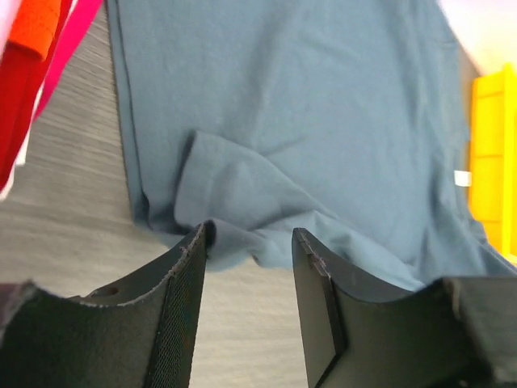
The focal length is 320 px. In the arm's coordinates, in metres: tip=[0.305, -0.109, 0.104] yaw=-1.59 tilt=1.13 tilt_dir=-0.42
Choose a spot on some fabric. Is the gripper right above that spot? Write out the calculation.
Fabric: at (81, 18)
Going straight down, the gripper lands at: (172, 233)
Gap right in the image ~ -0.063 m
Gap up in the image ~ 0.123 m
Image right, in the arm's axes = (cos(yaw), sin(yaw)) = (cos(-1.59), sin(-1.59)) = (-0.019, -1.000)
Image up, in the arm's axes = (-sin(yaw), cos(yaw)) = (1.000, -0.019)
Move = gap right * image right + gap up * image up = -0.063 * (-0.019, -1.000) + 0.123 * (1.000, -0.019) = (0.124, 0.061) m
Target = tip + move = (0.305, -0.109) + (0.124, 0.061) = (0.429, -0.048) m
Distance to move = sqrt(0.124**2 + 0.061**2) = 0.138 m
Lined up (within 0.02 m)? 0.138 >= 0.02, so no
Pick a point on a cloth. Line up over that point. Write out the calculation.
Cloth: at (275, 116)
Going straight down, the gripper lands at: (172, 233)
Gap right in the image ~ 0.093 m
Gap up in the image ~ 0.103 m
Image right, in the arm's axes = (cos(yaw), sin(yaw)) = (cos(-1.59), sin(-1.59)) = (-0.019, -1.000)
Image up, in the arm's axes = (-sin(yaw), cos(yaw)) = (1.000, -0.019)
Move = gap right * image right + gap up * image up = 0.093 * (-0.019, -1.000) + 0.103 * (1.000, -0.019) = (0.101, -0.095) m
Target = tip + move = (0.305, -0.109) + (0.101, -0.095) = (0.406, -0.204) m
Distance to move = sqrt(0.101**2 + (-0.095)**2) = 0.139 m
Already lined up (within 0.02 m)? 0.139 >= 0.02, so no
